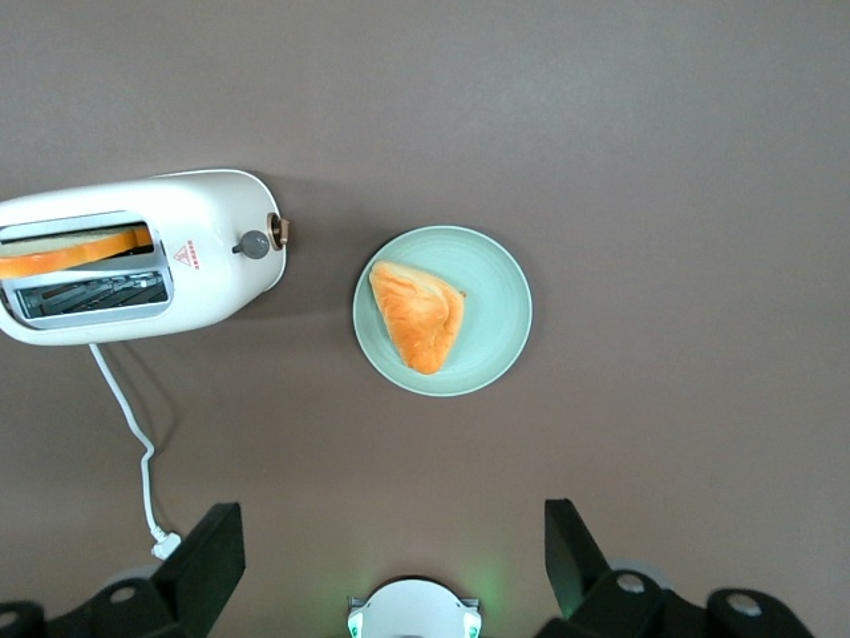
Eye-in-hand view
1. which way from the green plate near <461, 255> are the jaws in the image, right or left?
Left.
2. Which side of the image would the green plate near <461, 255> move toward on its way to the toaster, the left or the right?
Left.
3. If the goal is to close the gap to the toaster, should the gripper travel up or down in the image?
Up.
